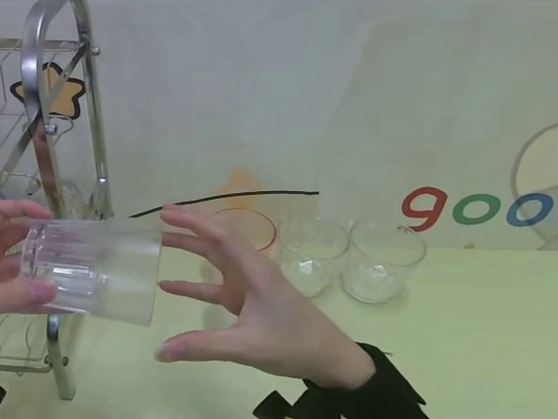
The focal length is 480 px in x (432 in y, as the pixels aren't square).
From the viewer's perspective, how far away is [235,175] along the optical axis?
61.8 cm

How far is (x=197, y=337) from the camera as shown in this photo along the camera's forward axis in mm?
307

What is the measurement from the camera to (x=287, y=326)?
1.078ft

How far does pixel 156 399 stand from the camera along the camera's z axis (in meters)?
0.488

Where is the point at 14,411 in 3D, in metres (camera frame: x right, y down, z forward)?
(-0.265, 0.230, 0.458)

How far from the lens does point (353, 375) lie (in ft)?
1.120

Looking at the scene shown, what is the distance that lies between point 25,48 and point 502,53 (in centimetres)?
48.6

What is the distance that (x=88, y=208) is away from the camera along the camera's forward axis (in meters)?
0.550

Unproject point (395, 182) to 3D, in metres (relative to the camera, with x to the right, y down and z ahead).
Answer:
(0.144, -0.040, 0.668)

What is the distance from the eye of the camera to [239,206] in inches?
25.60

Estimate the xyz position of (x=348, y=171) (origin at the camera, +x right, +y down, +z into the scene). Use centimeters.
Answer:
(8.5, -5.4, 64.6)

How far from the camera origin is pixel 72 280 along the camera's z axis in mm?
308

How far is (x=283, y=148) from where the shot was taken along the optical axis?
1.976 ft
